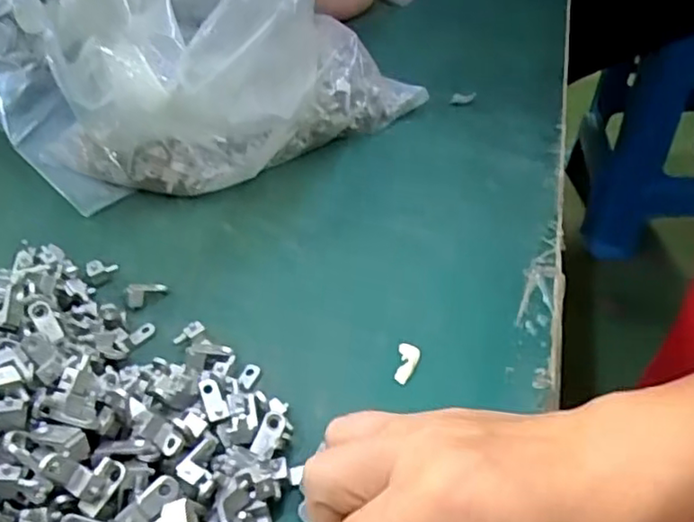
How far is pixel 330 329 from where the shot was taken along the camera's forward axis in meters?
0.355

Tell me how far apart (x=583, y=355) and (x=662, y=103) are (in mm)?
538

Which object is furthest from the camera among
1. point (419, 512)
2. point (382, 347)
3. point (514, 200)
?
point (514, 200)

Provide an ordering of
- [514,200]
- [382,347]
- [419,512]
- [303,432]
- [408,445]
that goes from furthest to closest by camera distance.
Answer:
[514,200] > [382,347] > [303,432] > [408,445] > [419,512]

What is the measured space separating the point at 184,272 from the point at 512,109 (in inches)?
11.17

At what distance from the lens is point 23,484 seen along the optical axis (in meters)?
0.245

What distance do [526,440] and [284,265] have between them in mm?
200

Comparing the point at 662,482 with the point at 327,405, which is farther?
the point at 327,405

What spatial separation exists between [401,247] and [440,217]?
0.116 ft

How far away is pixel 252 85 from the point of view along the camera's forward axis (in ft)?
1.249

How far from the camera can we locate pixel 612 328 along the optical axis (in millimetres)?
1322

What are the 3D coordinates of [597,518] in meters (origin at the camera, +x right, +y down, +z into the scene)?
(0.080, 0.082, 0.209)

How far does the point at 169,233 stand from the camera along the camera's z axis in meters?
0.424

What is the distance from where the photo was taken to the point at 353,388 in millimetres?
325

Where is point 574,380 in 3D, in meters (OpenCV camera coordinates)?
(0.455, 0.238, 1.305)

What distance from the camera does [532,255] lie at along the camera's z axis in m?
0.375

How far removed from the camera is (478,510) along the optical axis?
0.205 meters

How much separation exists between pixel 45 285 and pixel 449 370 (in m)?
0.225

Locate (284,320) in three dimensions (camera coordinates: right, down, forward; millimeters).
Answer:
(-34, 33, 360)

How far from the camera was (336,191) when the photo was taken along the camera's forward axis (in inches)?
17.16

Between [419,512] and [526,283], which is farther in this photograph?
[526,283]

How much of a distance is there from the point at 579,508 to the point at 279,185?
29.5 centimetres

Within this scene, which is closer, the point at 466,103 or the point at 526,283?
the point at 526,283
